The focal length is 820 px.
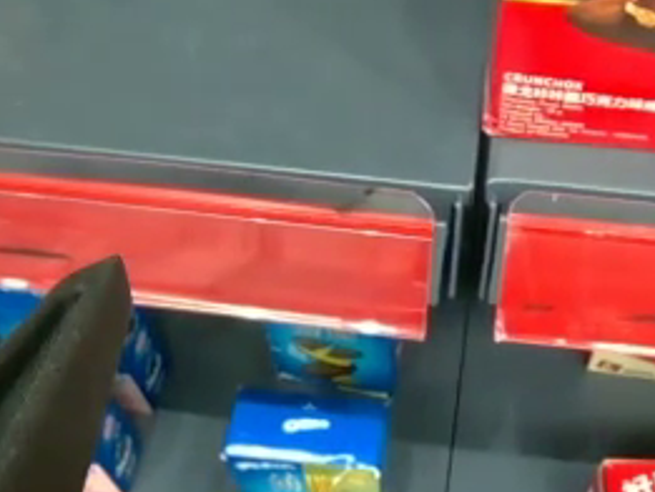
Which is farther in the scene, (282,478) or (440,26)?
(282,478)

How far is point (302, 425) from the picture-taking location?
1.511 feet

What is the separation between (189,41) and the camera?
0.876 feet

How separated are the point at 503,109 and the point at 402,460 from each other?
37.9cm

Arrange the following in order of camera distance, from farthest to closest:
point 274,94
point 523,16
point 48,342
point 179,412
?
point 179,412
point 274,94
point 523,16
point 48,342

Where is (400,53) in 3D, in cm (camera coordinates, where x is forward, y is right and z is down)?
(25.7, 2.3, -5.9)

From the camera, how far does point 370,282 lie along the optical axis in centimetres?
23.2

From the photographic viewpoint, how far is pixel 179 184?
243mm

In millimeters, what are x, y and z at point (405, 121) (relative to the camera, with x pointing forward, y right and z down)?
(240, 23, -35)

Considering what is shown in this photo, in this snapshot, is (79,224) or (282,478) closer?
(79,224)

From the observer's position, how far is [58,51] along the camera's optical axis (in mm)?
269

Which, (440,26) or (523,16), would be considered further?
(440,26)

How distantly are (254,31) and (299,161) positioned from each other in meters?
0.06

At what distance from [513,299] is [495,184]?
1.28 inches

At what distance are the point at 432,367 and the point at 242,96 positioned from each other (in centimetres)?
37.7

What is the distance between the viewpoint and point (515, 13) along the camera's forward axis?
195 millimetres

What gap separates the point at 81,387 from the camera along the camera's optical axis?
0.10m

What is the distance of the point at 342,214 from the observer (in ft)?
0.75

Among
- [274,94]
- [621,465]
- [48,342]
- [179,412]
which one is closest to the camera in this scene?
[48,342]

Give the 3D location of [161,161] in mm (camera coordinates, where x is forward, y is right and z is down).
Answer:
(240, -47, -23)

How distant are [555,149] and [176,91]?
114 millimetres

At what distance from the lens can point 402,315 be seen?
233mm

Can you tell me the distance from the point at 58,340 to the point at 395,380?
0.45 metres
